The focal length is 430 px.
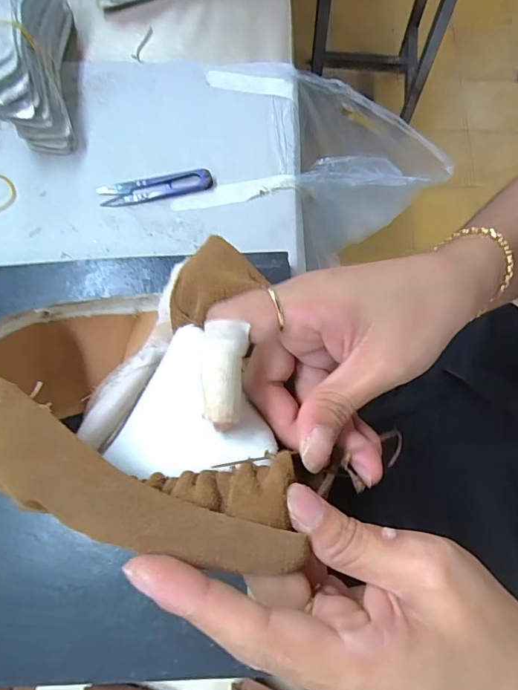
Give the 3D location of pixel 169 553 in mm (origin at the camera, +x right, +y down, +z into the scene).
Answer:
(-28, 66, 134)

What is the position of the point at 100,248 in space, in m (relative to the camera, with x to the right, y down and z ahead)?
(-0.139, -0.084, 0.396)

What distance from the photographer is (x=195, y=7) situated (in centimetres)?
47.1

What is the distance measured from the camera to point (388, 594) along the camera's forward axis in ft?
0.47

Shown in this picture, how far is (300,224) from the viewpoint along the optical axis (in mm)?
401

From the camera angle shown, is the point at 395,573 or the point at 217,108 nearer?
the point at 395,573

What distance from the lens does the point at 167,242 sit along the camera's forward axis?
1.301 feet

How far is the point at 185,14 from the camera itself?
470 millimetres

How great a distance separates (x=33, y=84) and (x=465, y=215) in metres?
1.12

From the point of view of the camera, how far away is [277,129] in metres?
0.42

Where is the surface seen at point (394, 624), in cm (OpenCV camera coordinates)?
(4.3, 9.0, 13.2)

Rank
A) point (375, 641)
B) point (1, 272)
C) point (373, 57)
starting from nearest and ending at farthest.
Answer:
point (375, 641)
point (1, 272)
point (373, 57)

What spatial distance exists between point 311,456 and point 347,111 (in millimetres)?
456

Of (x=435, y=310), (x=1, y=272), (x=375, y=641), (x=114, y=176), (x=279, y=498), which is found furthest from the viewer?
(x=114, y=176)

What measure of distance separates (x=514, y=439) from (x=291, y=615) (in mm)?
284

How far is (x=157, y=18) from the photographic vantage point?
1.528 ft

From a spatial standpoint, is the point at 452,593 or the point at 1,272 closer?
the point at 452,593

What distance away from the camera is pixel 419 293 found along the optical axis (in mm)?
176

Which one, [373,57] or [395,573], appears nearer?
[395,573]

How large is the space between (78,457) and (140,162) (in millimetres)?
338

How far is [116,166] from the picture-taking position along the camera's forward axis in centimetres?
42.3

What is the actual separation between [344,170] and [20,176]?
306 mm

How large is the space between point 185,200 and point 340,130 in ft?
0.81
